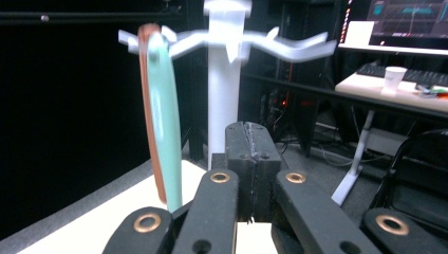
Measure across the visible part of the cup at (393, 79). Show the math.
Physical span ≈ 11.0 cm
Edge pixels: (391, 93), (396, 67)
Span in pixels = √((396 - 391)² + (93 - 67)²) = 26 px
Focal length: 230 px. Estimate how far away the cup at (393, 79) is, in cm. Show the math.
Depth = focal length · physical span / span in pixels = 230 · 11.0 / 26 = 97.3 cm
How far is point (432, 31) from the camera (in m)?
1.100
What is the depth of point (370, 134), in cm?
143.5
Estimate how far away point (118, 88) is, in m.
1.263
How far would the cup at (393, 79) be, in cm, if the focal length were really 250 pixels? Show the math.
Depth = focal length · physical span / span in pixels = 250 · 11.0 / 26 = 105.8 cm
